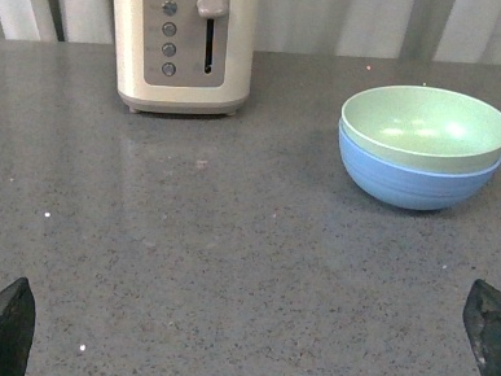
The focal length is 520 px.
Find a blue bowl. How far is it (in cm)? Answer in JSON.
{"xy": [401, 187], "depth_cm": 41.7}
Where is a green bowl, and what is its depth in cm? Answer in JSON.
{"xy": [425, 129], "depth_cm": 50.4}
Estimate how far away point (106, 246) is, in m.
0.398
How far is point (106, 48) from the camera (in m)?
0.803
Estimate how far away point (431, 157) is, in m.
0.391
